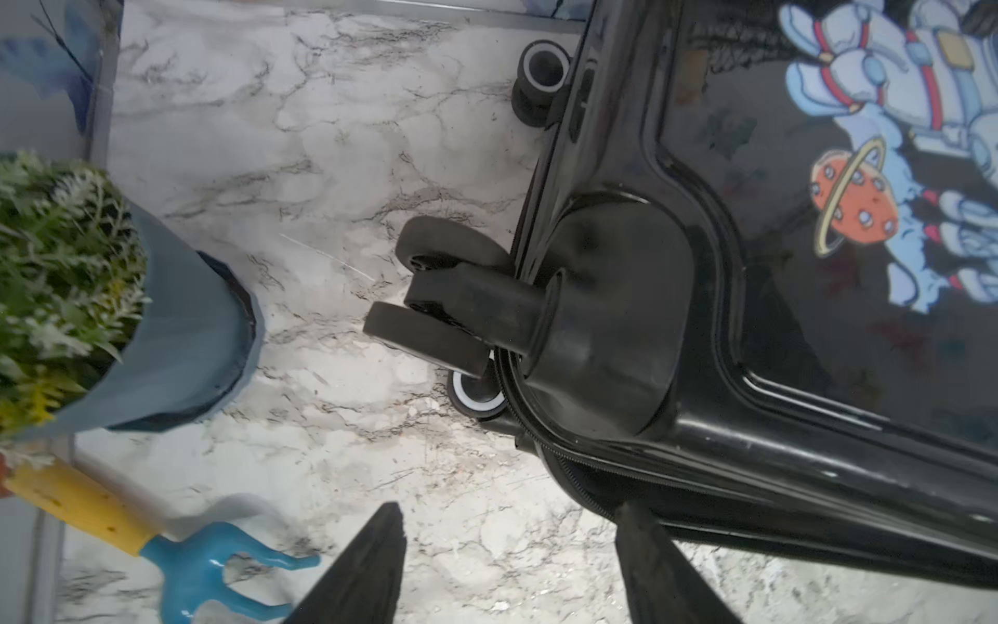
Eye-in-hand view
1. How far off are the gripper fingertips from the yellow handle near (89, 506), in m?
0.315
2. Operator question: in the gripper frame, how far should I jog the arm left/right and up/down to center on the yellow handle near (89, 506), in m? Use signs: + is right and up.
[-0.276, -0.121]
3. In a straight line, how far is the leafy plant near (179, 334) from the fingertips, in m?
0.213
